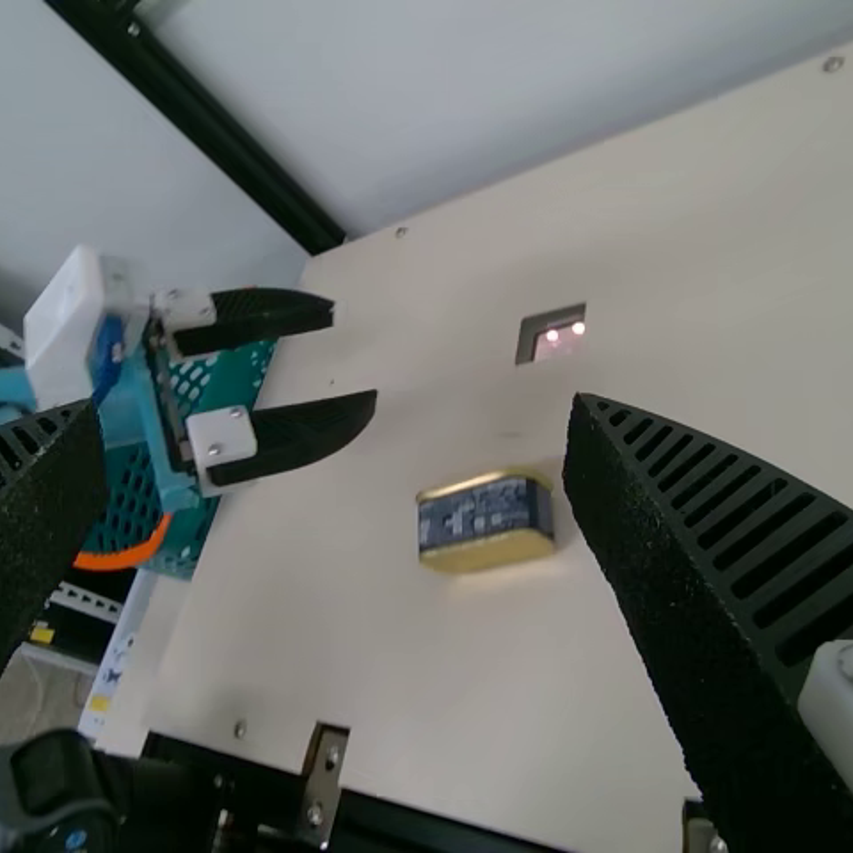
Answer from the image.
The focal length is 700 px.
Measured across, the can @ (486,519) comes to 6.8 centimeters.
